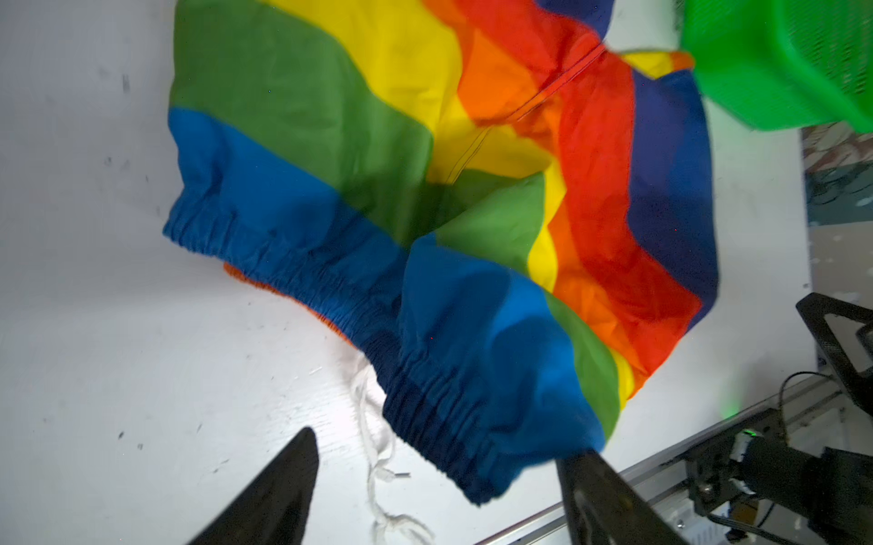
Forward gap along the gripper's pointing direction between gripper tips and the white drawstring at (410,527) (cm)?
6.7 cm
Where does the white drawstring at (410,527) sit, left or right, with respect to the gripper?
Left
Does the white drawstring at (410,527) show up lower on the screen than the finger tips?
Yes
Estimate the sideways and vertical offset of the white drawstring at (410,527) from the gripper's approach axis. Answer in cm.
Left: 1.7 cm / down: 18.9 cm
